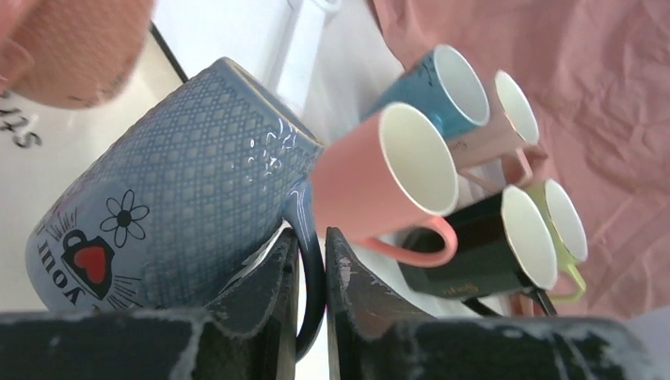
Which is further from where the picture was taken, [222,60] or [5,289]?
[5,289]

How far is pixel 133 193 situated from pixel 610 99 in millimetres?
528

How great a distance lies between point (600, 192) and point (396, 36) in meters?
0.32

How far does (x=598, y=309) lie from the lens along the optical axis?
495 millimetres

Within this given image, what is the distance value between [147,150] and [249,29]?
270 millimetres

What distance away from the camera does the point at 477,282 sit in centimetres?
32.6

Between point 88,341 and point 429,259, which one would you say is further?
point 429,259

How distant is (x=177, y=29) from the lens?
301 mm

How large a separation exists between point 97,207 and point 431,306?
33.4 cm

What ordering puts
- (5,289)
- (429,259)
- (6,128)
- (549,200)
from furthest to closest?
(549,200) → (429,259) → (6,128) → (5,289)

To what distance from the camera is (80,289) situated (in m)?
0.12

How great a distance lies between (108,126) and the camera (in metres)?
0.24

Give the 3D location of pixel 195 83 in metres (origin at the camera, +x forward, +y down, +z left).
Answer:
(0.127, -0.034, 0.045)

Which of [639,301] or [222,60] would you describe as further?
[639,301]

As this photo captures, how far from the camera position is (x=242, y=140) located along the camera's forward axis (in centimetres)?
12.0

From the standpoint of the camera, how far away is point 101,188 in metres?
0.12

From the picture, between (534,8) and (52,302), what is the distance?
56.0cm

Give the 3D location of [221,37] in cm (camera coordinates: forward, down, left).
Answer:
(32.9, -12.6, 9.4)

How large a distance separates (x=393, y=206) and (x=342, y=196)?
1.45 inches

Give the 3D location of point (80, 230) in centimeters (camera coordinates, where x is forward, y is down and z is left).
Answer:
(12.1, 1.2, 7.8)

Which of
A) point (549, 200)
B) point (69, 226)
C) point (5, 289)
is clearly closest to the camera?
point (69, 226)

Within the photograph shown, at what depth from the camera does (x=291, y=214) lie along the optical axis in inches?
5.11

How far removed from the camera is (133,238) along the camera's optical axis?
118 millimetres
